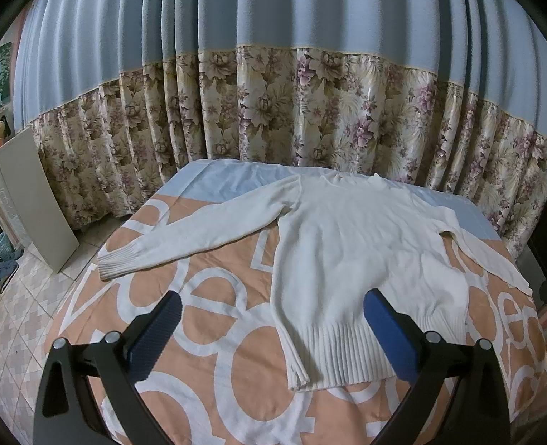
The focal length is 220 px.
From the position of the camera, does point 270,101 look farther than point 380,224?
Yes

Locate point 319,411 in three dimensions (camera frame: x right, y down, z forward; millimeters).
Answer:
(53, 215, 179)

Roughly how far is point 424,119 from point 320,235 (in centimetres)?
61.8

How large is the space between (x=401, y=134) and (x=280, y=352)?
83.8 cm

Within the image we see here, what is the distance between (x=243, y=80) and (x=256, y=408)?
84.7cm

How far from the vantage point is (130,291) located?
299 mm

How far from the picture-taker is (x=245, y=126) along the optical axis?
750 millimetres

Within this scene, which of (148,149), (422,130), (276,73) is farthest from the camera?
(148,149)

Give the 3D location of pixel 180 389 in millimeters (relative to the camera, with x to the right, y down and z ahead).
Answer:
(-112, 201, 191)

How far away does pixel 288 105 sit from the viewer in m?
0.797

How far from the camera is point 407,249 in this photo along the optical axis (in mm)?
367

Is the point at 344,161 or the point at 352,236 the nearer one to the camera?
the point at 352,236

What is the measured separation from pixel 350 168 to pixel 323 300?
2.120 ft

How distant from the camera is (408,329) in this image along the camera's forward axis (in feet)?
0.226

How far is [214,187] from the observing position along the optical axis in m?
0.556

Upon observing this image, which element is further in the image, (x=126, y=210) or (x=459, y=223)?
(x=126, y=210)

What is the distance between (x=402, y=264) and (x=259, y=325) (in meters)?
0.266

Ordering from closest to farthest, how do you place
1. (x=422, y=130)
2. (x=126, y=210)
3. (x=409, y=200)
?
1. (x=409, y=200)
2. (x=422, y=130)
3. (x=126, y=210)

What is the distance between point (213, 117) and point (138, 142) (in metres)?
0.421

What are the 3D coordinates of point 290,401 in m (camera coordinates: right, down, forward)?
(0.020, 0.205, 0.190)

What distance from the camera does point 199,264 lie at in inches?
14.05

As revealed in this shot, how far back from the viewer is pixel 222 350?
0.792ft

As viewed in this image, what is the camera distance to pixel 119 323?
0.248 metres
